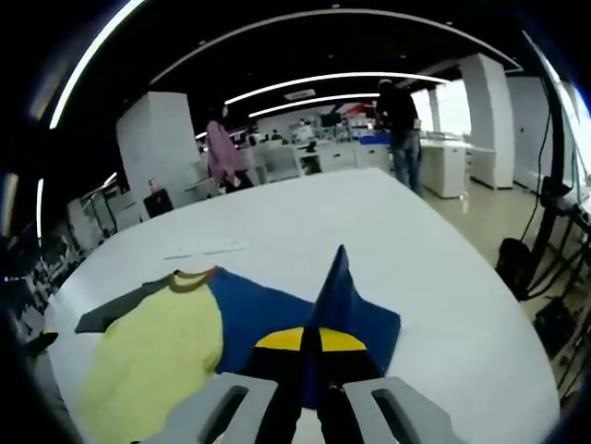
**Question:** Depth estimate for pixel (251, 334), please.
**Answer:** 21.2 cm

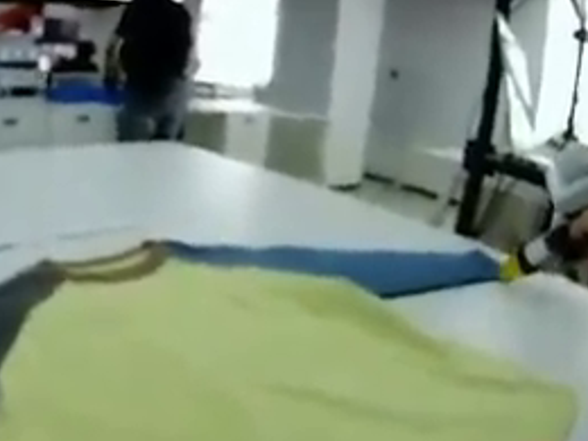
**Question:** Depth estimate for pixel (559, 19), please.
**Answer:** 383.9 cm

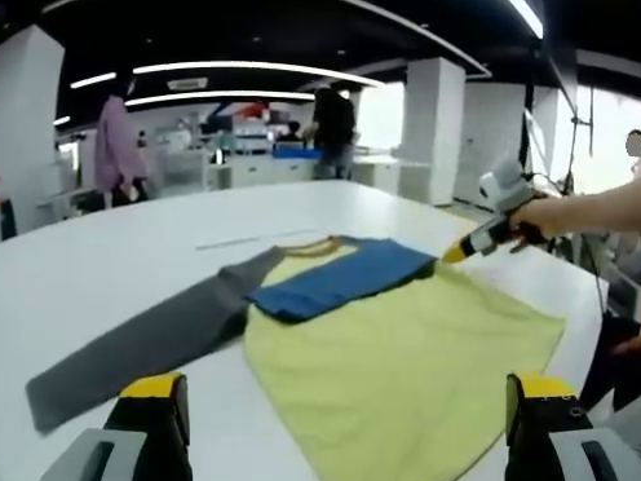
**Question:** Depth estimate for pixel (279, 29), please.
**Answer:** 315.1 cm

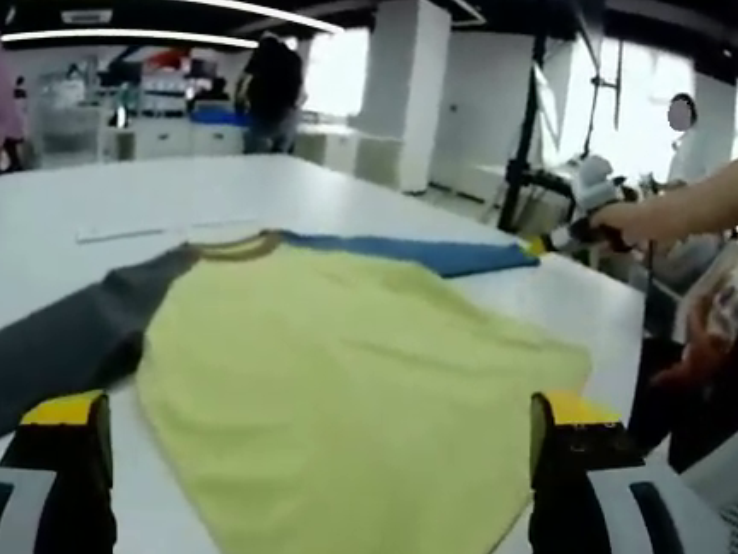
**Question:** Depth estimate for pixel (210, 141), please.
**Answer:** 218.0 cm

